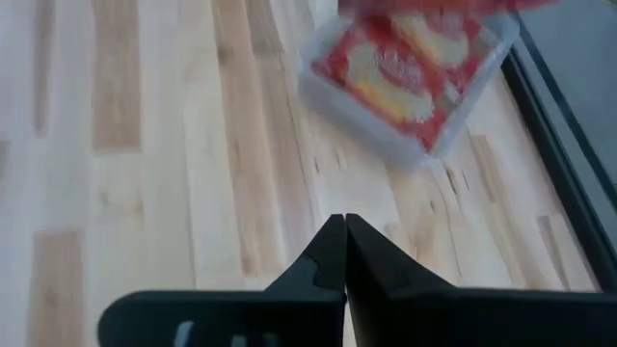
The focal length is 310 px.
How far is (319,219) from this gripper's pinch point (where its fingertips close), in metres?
0.226

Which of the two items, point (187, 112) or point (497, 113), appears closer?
point (187, 112)

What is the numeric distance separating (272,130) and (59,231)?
226 mm

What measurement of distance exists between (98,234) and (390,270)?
311 mm

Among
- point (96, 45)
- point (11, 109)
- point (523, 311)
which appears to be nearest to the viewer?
point (523, 311)

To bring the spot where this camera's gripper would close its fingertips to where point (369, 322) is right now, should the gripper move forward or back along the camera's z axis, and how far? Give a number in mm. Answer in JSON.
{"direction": "back", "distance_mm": 37}

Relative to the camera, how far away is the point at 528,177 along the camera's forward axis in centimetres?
40.2

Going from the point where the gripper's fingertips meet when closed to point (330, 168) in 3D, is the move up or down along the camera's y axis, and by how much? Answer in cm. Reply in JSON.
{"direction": "up", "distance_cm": 2.8}

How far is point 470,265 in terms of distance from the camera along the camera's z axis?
0.346 metres

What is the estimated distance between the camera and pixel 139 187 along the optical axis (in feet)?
1.022

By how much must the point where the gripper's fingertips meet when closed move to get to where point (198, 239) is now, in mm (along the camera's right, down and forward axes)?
(-121, 43, 194)

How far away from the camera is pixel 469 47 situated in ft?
1.223

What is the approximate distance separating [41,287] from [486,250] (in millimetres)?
439

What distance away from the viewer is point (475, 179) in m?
0.387

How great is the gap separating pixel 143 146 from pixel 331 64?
8.36 inches

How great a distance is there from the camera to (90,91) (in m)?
0.340

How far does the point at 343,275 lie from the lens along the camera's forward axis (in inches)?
2.61

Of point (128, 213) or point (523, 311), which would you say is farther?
point (128, 213)

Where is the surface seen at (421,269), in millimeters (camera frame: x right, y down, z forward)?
(24, 20, 68)

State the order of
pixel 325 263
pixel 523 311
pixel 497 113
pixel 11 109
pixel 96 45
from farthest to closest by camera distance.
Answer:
pixel 497 113
pixel 96 45
pixel 11 109
pixel 325 263
pixel 523 311

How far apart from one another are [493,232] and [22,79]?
21.59 inches

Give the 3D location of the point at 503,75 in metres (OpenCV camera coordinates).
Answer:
(0.283, -0.149, 0.460)

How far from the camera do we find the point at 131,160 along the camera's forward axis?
0.320 metres

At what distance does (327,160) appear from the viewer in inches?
14.18

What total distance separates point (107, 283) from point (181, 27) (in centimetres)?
30.6

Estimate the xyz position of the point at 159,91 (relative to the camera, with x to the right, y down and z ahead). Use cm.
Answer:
(-17.3, -9.7, 35.4)
